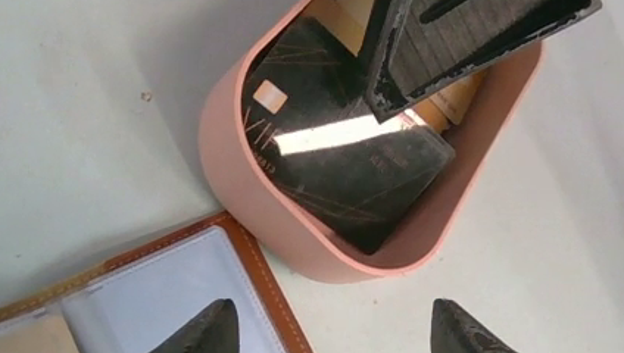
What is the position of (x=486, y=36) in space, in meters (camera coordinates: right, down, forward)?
(0.059, -0.047, 0.215)

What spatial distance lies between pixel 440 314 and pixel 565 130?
0.28 m

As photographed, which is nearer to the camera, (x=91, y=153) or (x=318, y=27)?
(x=91, y=153)

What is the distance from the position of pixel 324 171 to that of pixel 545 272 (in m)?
0.16

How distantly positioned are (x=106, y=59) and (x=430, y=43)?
0.383 ft

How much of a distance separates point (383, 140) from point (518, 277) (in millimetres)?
120

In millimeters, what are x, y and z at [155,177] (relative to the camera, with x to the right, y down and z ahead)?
(-57, 1, 235)

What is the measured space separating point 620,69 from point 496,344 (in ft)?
1.25

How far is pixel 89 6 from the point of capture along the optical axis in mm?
241

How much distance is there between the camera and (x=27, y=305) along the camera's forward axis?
0.20m

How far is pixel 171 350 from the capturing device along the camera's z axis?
109mm

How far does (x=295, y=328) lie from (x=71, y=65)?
126mm

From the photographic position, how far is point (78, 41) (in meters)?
0.23

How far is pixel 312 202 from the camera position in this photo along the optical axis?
0.25 m

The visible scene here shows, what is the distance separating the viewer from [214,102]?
8.93 inches

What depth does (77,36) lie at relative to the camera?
0.23 metres

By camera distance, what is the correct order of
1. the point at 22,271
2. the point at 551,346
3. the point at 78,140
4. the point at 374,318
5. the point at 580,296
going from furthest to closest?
the point at 580,296
the point at 551,346
the point at 374,318
the point at 78,140
the point at 22,271

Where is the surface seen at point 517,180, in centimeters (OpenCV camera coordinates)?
(11.3, 0.2, 34.3)

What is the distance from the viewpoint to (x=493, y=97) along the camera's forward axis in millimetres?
294

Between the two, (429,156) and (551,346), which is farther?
(551,346)

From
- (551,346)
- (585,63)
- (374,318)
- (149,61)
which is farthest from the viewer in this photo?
(585,63)

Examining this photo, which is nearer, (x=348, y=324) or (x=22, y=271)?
(x=22, y=271)

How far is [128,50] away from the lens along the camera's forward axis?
244 millimetres
